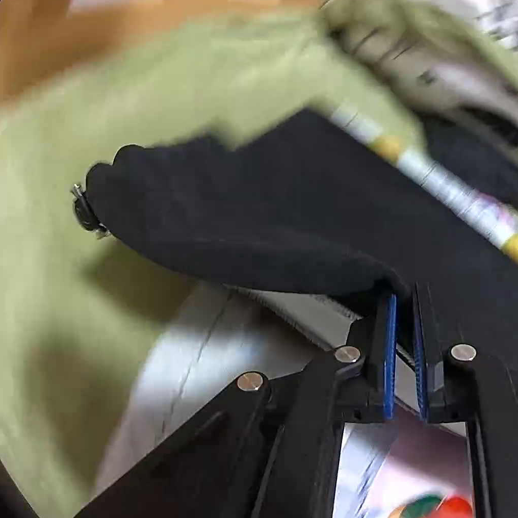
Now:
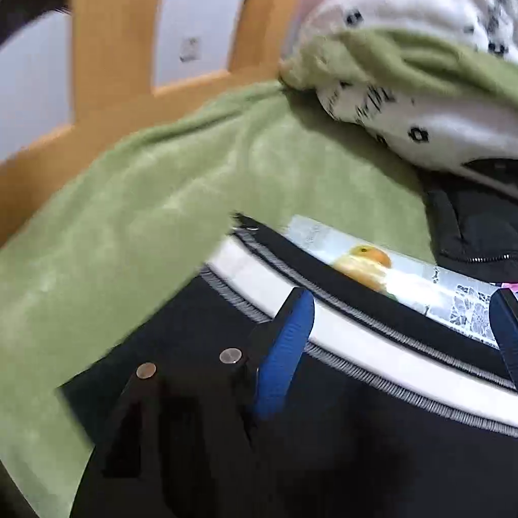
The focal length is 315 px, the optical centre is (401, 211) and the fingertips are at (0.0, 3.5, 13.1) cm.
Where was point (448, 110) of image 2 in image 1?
[450, 68]
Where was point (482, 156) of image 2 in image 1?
[466, 105]
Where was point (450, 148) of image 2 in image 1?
[444, 95]
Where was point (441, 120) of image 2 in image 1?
[443, 74]
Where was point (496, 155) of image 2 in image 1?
[477, 107]
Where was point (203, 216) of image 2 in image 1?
[263, 95]
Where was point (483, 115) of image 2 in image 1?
[474, 76]
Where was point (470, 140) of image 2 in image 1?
[461, 92]
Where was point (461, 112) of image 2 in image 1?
[460, 71]
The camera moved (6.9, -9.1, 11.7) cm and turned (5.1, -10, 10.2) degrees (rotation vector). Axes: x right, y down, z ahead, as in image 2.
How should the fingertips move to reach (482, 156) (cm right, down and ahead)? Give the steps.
In image 1: (466, 105)
Lens distortion: too large to triangulate
Depth ≈ 36.0 cm
Right of the camera ≈ 9.5 cm
Down from the camera ≈ -6.6 cm
Offset = (right, down, depth) - fingertips = (9.5, -6.6, 36.0) - (0.0, 3.5, 13.1) = (9.5, -10.1, 22.9) cm
Would the fingertips close on that exact spot? no
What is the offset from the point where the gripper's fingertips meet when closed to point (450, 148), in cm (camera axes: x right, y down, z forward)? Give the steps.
In image 1: (444, 95)
Lens distortion: too large to triangulate
Depth ≈ 36.7 cm
Right of the camera ≈ 5.8 cm
Down from the camera ≈ -7.5 cm
Offset = (right, down, depth) - fingertips = (5.8, -7.5, 36.7) - (0.0, 3.5, 13.1) = (5.8, -11.0, 23.6) cm
Would the fingertips close on that exact spot? no
